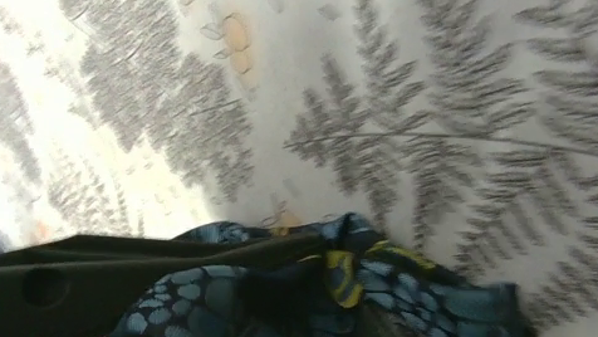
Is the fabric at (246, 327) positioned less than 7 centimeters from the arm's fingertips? yes
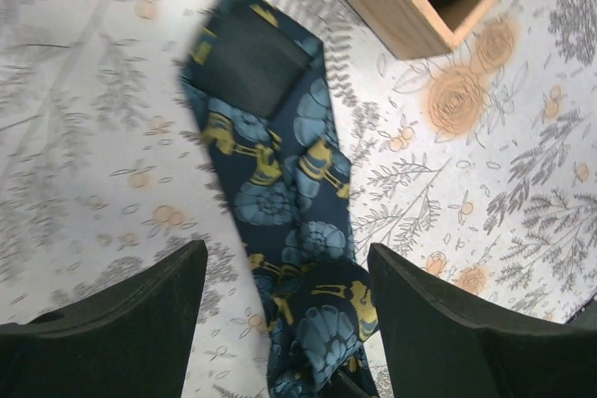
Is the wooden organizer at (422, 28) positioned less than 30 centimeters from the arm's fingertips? yes
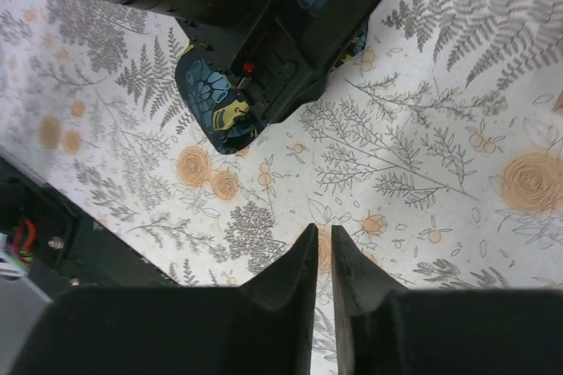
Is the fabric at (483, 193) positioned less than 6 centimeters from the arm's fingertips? no
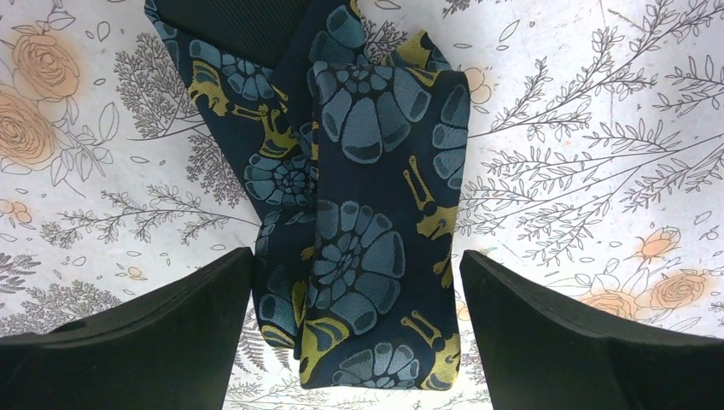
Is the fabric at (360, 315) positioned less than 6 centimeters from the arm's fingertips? yes
